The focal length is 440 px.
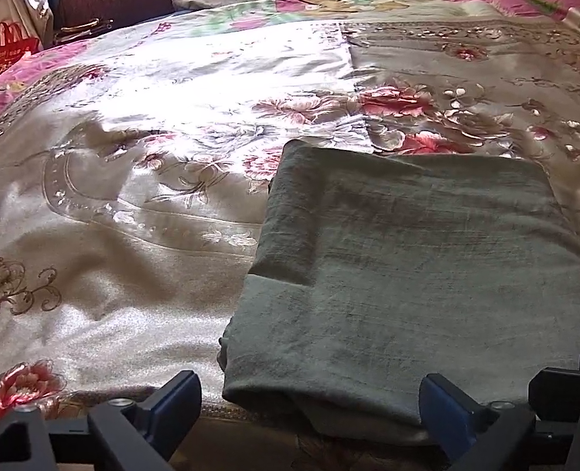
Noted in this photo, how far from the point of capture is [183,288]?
0.28m

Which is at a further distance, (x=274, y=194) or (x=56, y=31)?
(x=56, y=31)

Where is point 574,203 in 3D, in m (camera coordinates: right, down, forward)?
(0.235, -0.032, 0.309)

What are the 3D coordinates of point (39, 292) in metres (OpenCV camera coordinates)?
(-0.192, 0.039, 0.294)

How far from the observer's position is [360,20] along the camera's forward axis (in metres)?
0.85

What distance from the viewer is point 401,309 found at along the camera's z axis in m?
0.20

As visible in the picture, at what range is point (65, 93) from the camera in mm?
634

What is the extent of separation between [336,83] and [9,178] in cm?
42.9

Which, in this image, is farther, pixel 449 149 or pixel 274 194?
pixel 449 149

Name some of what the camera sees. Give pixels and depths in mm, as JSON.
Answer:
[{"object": "floral bedspread", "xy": [142, 176], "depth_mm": 381}, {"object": "grey-green pants", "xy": [416, 270], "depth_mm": 228}]

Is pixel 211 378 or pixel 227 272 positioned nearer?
pixel 211 378

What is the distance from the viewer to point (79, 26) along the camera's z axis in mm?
1776

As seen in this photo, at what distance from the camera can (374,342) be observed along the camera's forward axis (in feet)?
0.58

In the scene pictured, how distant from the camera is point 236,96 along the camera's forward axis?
549 mm

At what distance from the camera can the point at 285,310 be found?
0.625 feet

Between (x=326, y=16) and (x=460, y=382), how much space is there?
0.93 metres

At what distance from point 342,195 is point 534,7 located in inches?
37.42

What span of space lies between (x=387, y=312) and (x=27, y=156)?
489mm
